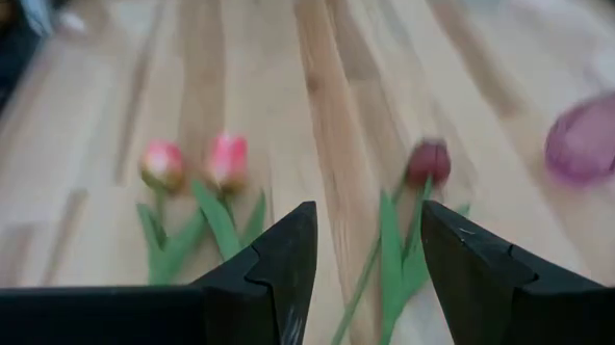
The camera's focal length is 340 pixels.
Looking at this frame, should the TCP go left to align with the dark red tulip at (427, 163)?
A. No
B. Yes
A
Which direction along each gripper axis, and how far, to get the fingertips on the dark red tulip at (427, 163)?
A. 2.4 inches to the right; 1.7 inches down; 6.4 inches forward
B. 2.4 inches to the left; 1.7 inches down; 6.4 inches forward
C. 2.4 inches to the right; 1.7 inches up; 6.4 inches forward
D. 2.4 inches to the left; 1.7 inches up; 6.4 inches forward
A
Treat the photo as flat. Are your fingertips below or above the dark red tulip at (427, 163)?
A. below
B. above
A
